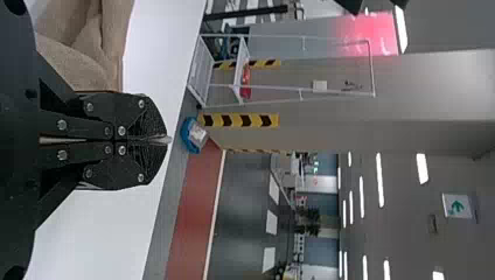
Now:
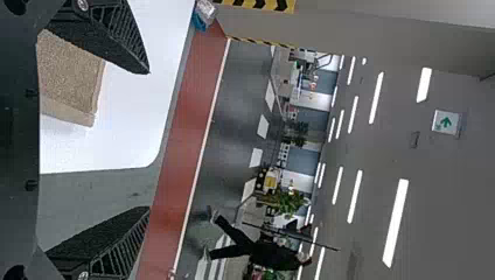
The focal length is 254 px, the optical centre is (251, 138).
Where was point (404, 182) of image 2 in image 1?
[439, 275]
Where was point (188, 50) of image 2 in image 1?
[184, 171]
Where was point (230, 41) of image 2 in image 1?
[225, 153]
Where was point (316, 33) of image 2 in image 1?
[304, 139]
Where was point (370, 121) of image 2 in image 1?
[381, 204]
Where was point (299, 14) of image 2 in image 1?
[284, 127]
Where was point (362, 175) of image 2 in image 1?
[389, 267]
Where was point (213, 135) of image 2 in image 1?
[217, 245]
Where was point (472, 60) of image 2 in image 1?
[457, 145]
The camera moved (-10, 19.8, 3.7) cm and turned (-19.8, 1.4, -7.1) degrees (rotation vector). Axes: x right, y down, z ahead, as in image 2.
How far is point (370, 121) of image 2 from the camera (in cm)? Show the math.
In image 1: (381, 204)
Lens distortion: small
Corrected for the turn = (381, 204) rotated by (19.8, -1.4, 7.1) degrees = (365, 129)
Parallax in y = 129 − 121 = 8 px, too small to triangulate
Depth by eye ≈ 616.8 cm
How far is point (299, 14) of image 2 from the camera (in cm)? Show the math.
In image 1: (284, 127)
Lens distortion: small
Corrected for the turn = (284, 127) rotated by (19.8, -1.4, 7.1) degrees = (287, 39)
Parallax in y = 39 − 14 = 25 px
Pixels from centre = 39 − 138 = -99 px
Depth = (focal length × move down − pixels from centre × move ahead) ÷ parallax = (254 × 19.8 − (-99) × 3.7) ÷ 25 = (5029.2 − (-366.3)) ÷ 25 = 5395.5 ÷ 25 = 215.8 cm
